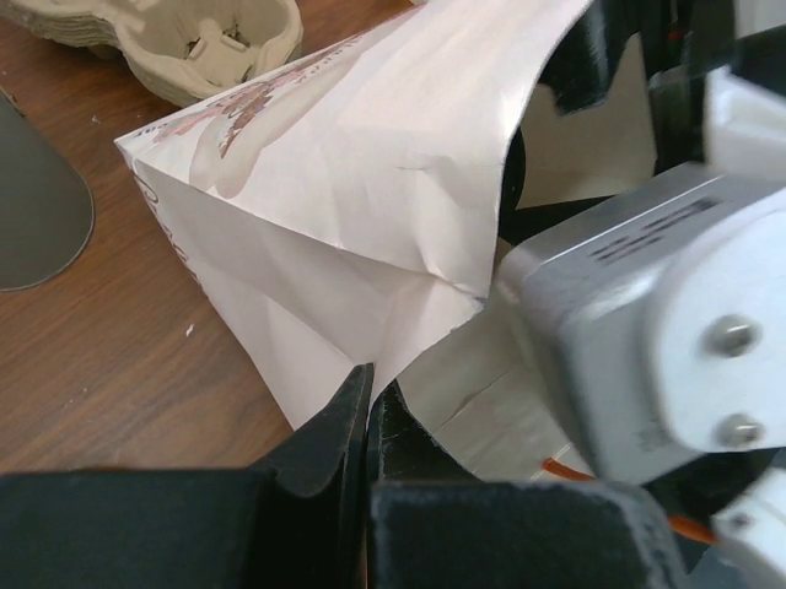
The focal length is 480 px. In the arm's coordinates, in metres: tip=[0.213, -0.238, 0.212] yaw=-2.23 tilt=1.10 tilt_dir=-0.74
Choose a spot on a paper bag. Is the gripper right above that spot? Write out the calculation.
Paper bag: pixel (323, 195)
Spot straight below the gripper: (338, 402)
Error right in the image ~ -0.018 m
Error up in the image ~ 0.052 m
Image right, in the arm's axes = (cos(yaw), sin(yaw)) = (cos(-2.23), sin(-2.23)) = (-0.612, -0.790)
Image up, in the arm's axes = (-sin(yaw), cos(yaw)) = (0.790, -0.612)
Move = error right * image right + error up * image up = -0.018 * (-0.612, -0.790) + 0.052 * (0.790, -0.612) = (0.052, -0.018) m
New position = tip + move = (0.213, -0.238) + (0.052, -0.018) = (0.265, -0.256) m
Length of the move = sqrt(0.052**2 + (-0.018)**2) = 0.055 m
Lined up (within 0.02 m)? 0.055 >= 0.02, so no
